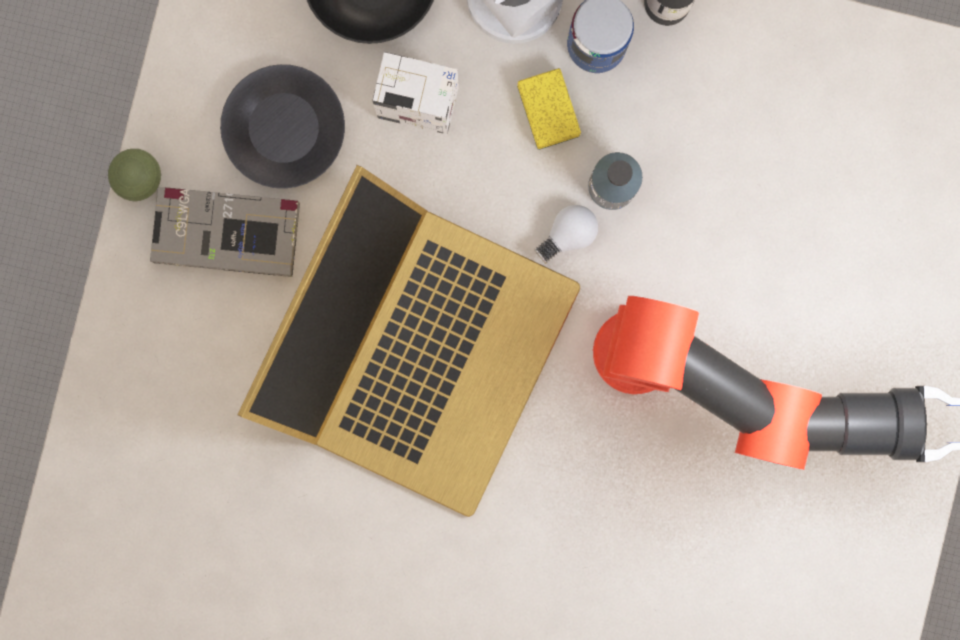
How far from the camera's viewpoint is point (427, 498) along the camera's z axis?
2793mm

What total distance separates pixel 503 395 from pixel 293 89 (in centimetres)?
47.3

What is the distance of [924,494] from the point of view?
2.795m

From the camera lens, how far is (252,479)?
2.793 meters

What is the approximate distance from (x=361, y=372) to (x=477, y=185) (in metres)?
0.281

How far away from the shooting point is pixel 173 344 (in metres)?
2.800

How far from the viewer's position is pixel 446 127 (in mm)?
2743

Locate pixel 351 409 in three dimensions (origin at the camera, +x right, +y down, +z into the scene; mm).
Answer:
(-163, 113, 2784)

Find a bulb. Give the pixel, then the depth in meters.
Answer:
(569, 232), 2.754 meters

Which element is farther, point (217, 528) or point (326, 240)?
point (217, 528)

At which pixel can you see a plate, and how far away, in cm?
(282,126), 280.9 cm

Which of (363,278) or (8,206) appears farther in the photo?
(8,206)

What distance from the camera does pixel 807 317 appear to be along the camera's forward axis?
9.200 ft

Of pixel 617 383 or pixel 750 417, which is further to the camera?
pixel 617 383

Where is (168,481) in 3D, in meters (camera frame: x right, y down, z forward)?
(-0.395, 0.205, 2.793)

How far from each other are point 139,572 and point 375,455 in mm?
334

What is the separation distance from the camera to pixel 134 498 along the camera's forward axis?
9.159 ft

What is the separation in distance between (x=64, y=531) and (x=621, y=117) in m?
0.882

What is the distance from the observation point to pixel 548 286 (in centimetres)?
279.3
